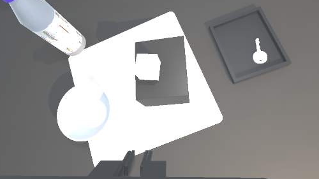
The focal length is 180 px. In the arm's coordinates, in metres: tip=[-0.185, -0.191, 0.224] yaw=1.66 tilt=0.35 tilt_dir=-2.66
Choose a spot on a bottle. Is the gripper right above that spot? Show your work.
Bottle: pixel (42, 19)
Going straight down, the gripper lands at: (172, 145)
Gap right in the image ~ -0.224 m
Gap up in the image ~ 0.226 m
Image right, in the arm's axes = (cos(yaw), sin(yaw)) = (cos(1.66), sin(1.66)) = (-0.089, 0.996)
Image up, in the arm's axes = (-sin(yaw), cos(yaw)) = (-0.996, -0.089)
Move = gap right * image right + gap up * image up = -0.224 * (-0.089, 0.996) + 0.226 * (-0.996, -0.089) = (-0.205, -0.243) m
Goal = tip + move = (-0.185, -0.191) + (-0.205, -0.243) = (-0.390, -0.434) m
Distance to move = sqrt((-0.205)**2 + (-0.243)**2) = 0.318 m
Lined up (within 0.02 m)? 0.318 >= 0.02, so no
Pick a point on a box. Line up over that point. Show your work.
Box: pixel (168, 74)
Going straight down, the gripper lands at: (172, 145)
Gap right in the image ~ 0.002 m
Gap up in the image ~ 0.125 m
Image right, in the arm's axes = (cos(yaw), sin(yaw)) = (cos(1.66), sin(1.66)) = (-0.089, 0.996)
Image up, in the arm's axes = (-sin(yaw), cos(yaw)) = (-0.996, -0.089)
Move = gap right * image right + gap up * image up = 0.002 * (-0.089, 0.996) + 0.125 * (-0.996, -0.089) = (-0.125, -0.009) m
Goal = tip + move = (-0.185, -0.191) + (-0.125, -0.009) = (-0.310, -0.200) m
Distance to move = sqrt((-0.125)**2 + (-0.009)**2) = 0.125 m
Lined up before moving (within 0.02 m)? 0.125 >= 0.02, so no
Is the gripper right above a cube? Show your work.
Cube: pixel (147, 67)
Going straight down, the gripper lands at: (172, 145)
Gap right in the image ~ -0.028 m
Gap up in the image ~ 0.128 m
Image right, in the arm's axes = (cos(yaw), sin(yaw)) = (cos(1.66), sin(1.66)) = (-0.089, 0.996)
Image up, in the arm's axes = (-sin(yaw), cos(yaw)) = (-0.996, -0.089)
Move = gap right * image right + gap up * image up = -0.028 * (-0.089, 0.996) + 0.128 * (-0.996, -0.089) = (-0.125, -0.039) m
Goal = tip + move = (-0.185, -0.191) + (-0.125, -0.039) = (-0.310, -0.230) m
Distance to move = sqrt((-0.125)**2 + (-0.039)**2) = 0.131 m
Lined up (within 0.02 m)? 0.131 >= 0.02, so no
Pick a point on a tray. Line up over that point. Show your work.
Tray: pixel (243, 46)
Going straight down, the gripper lands at: (172, 145)
Gap right in the image ~ 0.152 m
Gap up in the image ~ 0.204 m
Image right, in the arm's axes = (cos(yaw), sin(yaw)) = (cos(1.66), sin(1.66)) = (-0.089, 0.996)
Image up, in the arm's axes = (-sin(yaw), cos(yaw)) = (-0.996, -0.089)
Move = gap right * image right + gap up * image up = 0.152 * (-0.089, 0.996) + 0.204 * (-0.996, -0.089) = (-0.217, 0.133) m
Goal = tip + move = (-0.185, -0.191) + (-0.217, 0.133) = (-0.402, -0.058) m
Distance to move = sqrt((-0.217)**2 + 0.133**2) = 0.255 m
Lined up before moving (within 0.02 m)? 0.255 >= 0.02, so no
